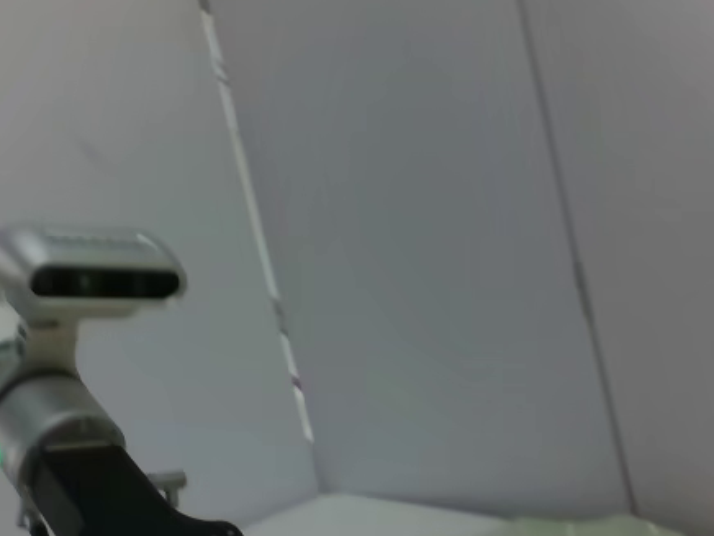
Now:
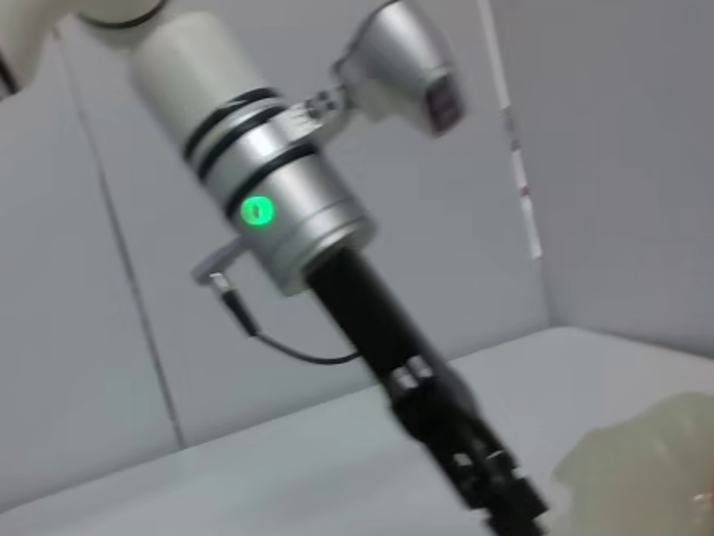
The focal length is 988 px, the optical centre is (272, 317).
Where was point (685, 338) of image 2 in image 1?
[440, 497]
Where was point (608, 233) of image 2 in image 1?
[368, 406]
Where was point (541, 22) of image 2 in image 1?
[298, 224]
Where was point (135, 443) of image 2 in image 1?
out of view
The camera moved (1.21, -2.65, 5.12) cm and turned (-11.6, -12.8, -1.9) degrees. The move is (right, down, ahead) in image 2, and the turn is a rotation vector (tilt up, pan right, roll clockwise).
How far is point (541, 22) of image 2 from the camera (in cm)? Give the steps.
Match in image 1: (298, 224)
Lens distortion: small
Corrected for the turn = (298, 224) rotated by (11.6, 12.8, 1.9) degrees = (537, 13)
Disparity in y = 13 - 22 = -9 px, too small to triangulate
Depth ~ 89.4 cm
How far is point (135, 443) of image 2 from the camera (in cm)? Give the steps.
Match in image 1: out of view, so can't triangulate
Depth ~ 95.1 cm
